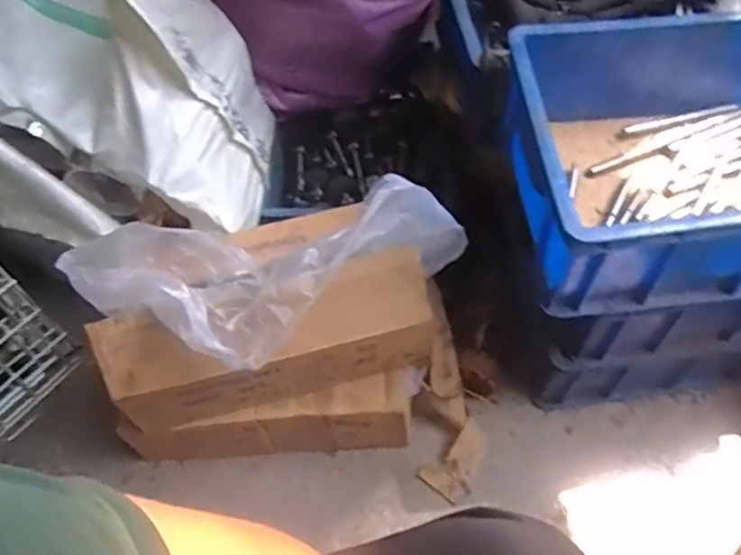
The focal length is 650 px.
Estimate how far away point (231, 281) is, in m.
0.58
